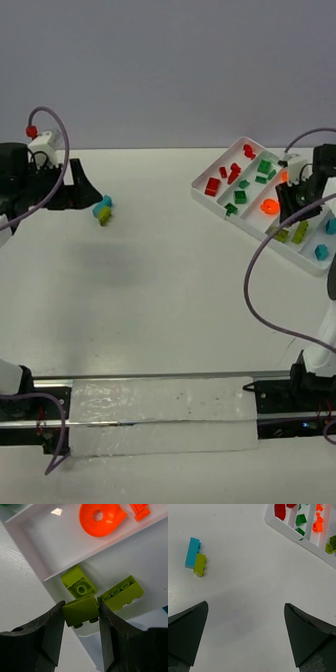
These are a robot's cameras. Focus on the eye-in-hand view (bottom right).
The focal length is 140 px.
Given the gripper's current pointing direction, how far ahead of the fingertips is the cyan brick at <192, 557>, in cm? 16.0 cm
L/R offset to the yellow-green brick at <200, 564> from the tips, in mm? Left 110 mm
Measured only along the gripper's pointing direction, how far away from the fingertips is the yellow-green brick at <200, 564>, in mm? 153 mm
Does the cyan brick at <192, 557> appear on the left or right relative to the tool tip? Left
